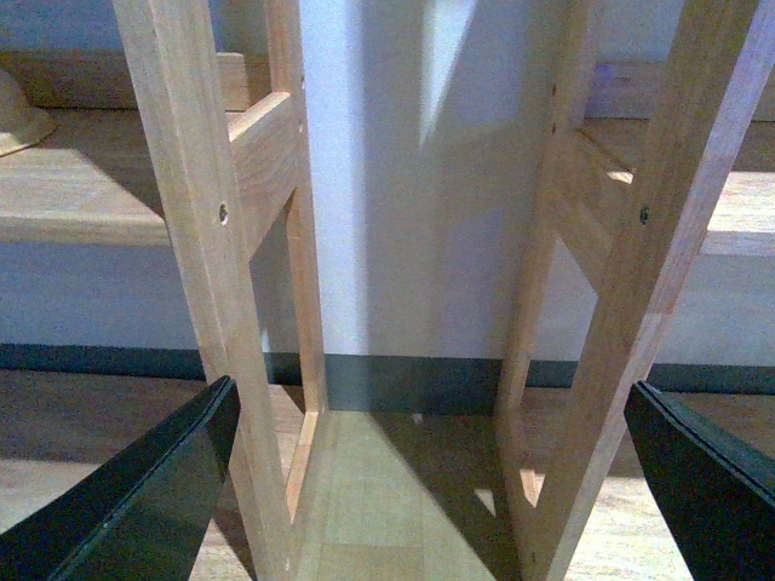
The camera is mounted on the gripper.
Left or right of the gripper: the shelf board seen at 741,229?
Hmm, right.
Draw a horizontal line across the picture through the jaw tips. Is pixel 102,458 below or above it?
In the picture, pixel 102,458 is below the jaw tips.
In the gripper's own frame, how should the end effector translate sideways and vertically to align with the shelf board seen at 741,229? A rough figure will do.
The gripper should go 20 cm to the right and 4 cm down.
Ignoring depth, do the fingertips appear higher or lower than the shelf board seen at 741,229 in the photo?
The fingertips are lower in the photo.
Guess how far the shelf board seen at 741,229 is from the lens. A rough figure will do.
It's roughly 28 cm from the lens.
